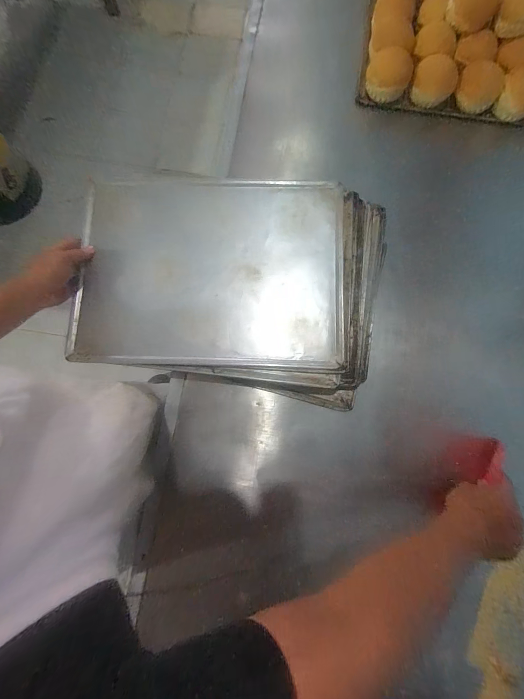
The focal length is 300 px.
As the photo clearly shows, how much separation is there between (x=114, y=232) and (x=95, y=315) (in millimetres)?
154

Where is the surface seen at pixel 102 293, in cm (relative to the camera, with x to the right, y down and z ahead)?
(-26.7, -9.7, 52.2)

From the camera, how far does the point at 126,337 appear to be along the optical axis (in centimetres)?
51.6

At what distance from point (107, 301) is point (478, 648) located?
79.4cm

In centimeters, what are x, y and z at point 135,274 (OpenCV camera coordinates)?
(-21.7, -13.3, 52.9)

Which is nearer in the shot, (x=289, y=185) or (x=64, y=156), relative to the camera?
(x=289, y=185)

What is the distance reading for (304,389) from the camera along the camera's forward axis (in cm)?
54.0

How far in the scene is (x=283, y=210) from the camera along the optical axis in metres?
0.519

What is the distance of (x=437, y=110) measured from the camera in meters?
0.593

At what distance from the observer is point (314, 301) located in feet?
1.646

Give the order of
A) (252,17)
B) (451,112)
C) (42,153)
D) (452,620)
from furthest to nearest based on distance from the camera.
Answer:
(42,153) > (252,17) > (451,112) > (452,620)

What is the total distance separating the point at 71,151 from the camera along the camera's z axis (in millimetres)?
1540

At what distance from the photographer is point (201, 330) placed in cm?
51.4

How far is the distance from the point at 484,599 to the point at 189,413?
1.840ft

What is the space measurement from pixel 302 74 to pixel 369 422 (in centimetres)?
73.7

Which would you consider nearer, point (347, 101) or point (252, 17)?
point (347, 101)

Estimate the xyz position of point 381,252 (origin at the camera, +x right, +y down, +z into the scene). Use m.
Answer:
(0.229, -0.186, 0.553)

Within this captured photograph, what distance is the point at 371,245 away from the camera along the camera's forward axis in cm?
53.5

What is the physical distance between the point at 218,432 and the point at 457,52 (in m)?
0.873

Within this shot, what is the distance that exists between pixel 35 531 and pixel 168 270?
1.355 feet

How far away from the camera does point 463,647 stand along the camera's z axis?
47.3cm

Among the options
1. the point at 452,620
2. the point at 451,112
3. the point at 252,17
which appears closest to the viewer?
the point at 452,620

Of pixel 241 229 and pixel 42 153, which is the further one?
pixel 42 153
